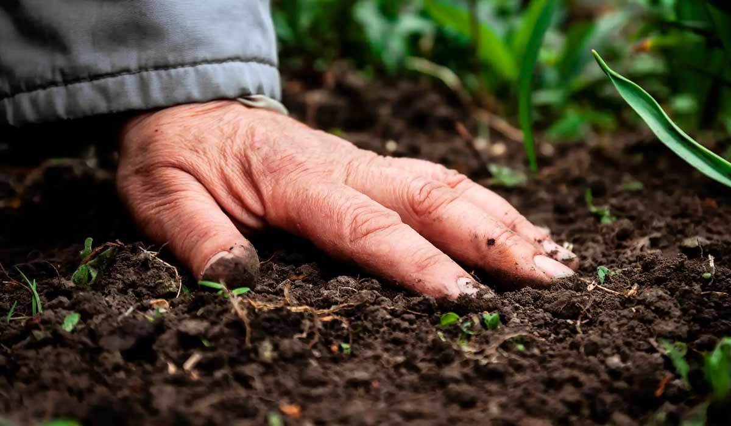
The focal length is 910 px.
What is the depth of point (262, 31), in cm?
40.6
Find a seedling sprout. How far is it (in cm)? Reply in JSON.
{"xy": [223, 288], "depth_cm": 31.6}
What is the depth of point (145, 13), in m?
0.373
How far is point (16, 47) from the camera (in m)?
0.376
